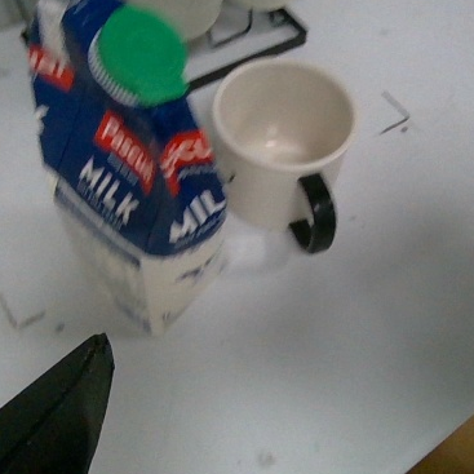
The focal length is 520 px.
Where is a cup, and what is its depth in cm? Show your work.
Location: (283, 127)
Opposite edges: (262, 227), (294, 61)
Size in the image = √((294 - 262)² + (227 - 61)²) = 169 px
Physical size ≈ 11.5 cm
Depth = focal length · physical size / size in the image = 520 · 11.5 / 169 = 35.4 cm
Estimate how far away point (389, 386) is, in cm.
32.5
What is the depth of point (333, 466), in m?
0.30
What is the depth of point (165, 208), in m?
0.20
